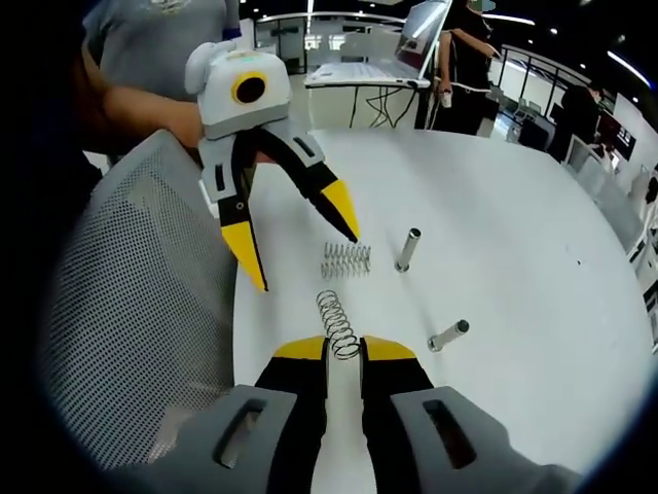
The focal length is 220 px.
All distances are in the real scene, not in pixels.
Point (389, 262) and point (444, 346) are 11.2 cm apart.
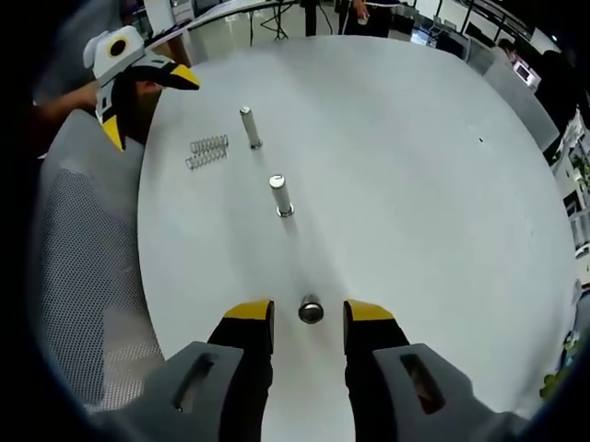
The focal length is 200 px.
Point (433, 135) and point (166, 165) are 39.7 cm apart.
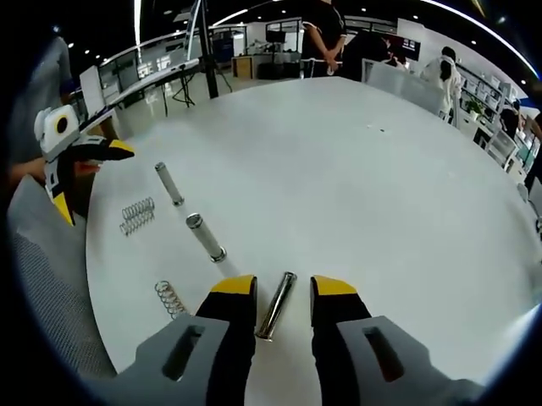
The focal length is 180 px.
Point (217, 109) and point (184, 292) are 45.5 cm apart.
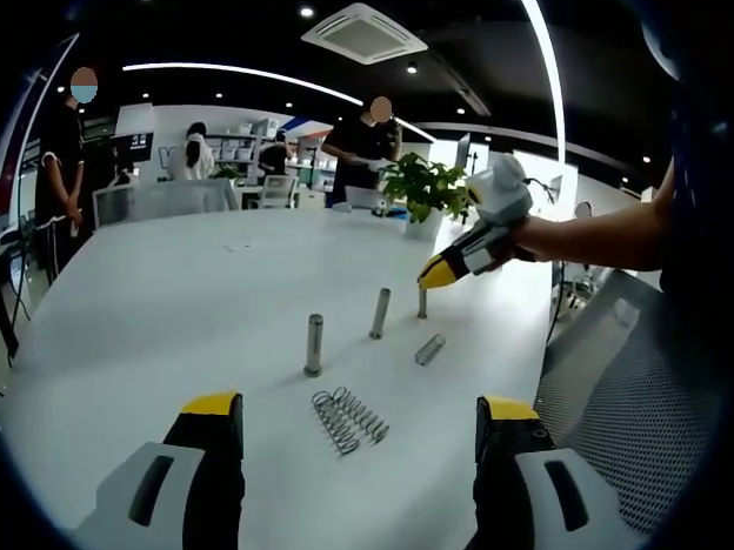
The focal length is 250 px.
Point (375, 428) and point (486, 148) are 603.3 cm apart.
